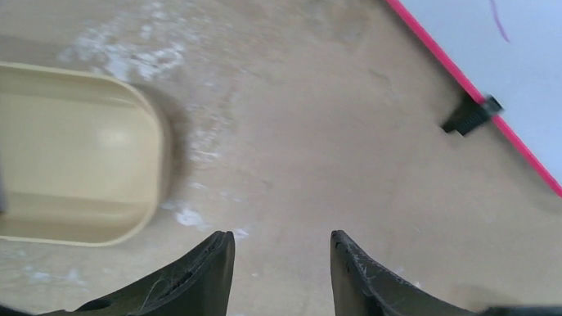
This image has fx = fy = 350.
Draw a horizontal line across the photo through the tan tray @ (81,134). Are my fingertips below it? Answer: Yes.
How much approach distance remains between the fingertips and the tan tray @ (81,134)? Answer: 101 millimeters.
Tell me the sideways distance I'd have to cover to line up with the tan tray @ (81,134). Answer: Left 141 millimeters.
